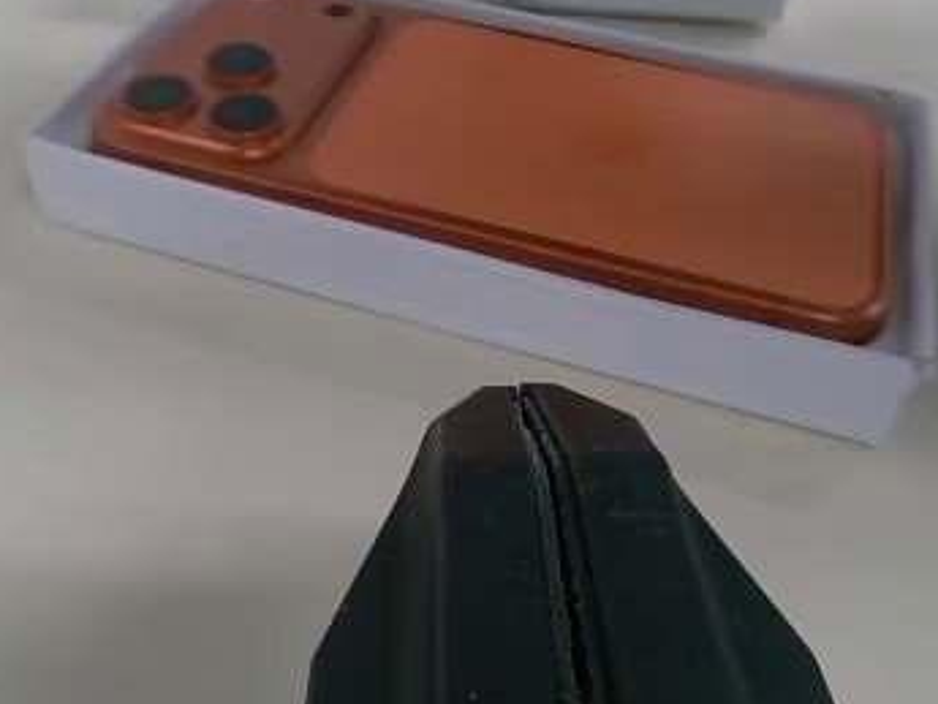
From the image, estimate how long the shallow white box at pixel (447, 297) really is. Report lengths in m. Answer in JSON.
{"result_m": 0.175}
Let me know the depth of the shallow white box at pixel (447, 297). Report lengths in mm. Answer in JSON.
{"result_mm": 206}
